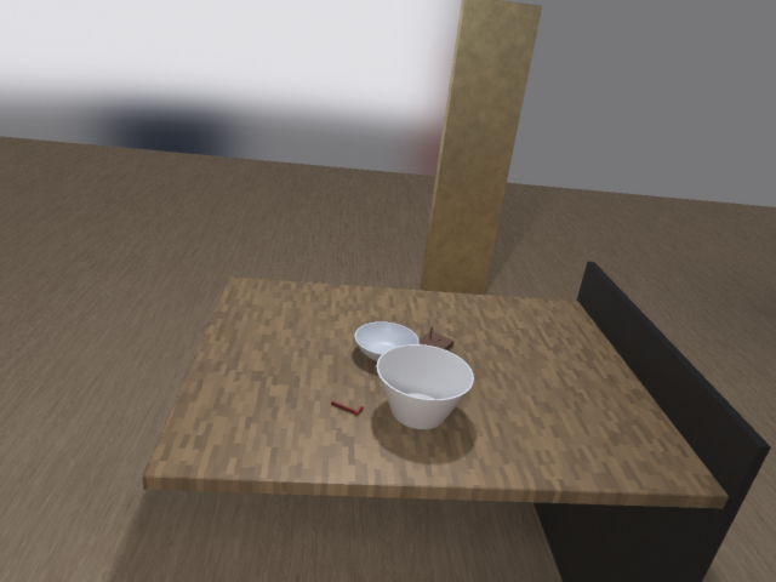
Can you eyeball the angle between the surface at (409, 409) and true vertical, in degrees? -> 22
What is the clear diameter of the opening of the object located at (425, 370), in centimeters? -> 17
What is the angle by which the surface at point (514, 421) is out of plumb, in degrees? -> 90
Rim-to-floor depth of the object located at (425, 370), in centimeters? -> 9
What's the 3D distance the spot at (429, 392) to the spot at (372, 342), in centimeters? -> 21
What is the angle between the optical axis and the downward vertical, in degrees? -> 64
